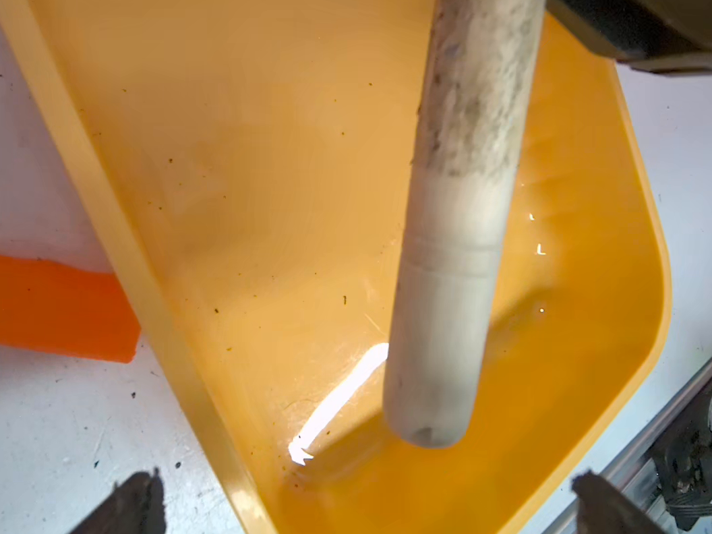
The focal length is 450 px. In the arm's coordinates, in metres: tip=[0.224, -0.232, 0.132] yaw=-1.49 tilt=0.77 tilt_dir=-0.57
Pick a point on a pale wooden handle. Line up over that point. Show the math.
Pale wooden handle: pixel (468, 181)
Where the gripper would land: (219, 398)
Gap right in the picture ≈ 0.016 m
Gap up in the picture ≈ 0.062 m
Picture right, in the arm's axes = (cos(yaw), sin(yaw)) = (cos(-1.49), sin(-1.49)) = (0.081, -0.997)
Picture up, in the arm's axes = (-sin(yaw), cos(yaw)) = (0.997, 0.081)
Move = gap right × picture right + gap up × picture up = 0.016 × (0.081, -0.997) + 0.062 × (0.997, 0.081) = (0.063, -0.011) m
Goal = tip + move = (0.224, -0.232) + (0.063, -0.011) = (0.287, -0.243) m
Length of the move = √(0.063² + (-0.011)²) = 0.064 m
Lined up before the move (within 0.02 m)? 0.064 ≥ 0.02, so no
